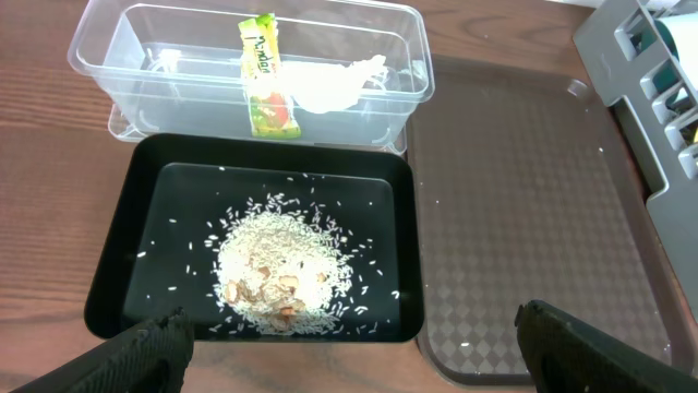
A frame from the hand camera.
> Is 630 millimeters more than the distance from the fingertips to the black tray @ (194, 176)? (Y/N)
Y
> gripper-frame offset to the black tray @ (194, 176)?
left by 163 millimeters, down by 69 millimeters, forward by 267 millimeters
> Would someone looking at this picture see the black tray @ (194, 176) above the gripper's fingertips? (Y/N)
Y
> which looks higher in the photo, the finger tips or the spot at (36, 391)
the finger tips
